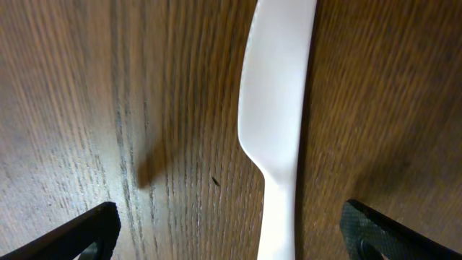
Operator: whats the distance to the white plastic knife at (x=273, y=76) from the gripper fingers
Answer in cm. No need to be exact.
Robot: About 6 centimetres.
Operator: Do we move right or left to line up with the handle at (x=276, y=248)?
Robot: Right.
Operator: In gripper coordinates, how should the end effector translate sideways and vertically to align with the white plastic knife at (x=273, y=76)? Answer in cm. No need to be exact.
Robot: Right by 1 centimetre, up by 5 centimetres.
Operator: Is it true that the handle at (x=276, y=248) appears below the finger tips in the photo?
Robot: Yes.
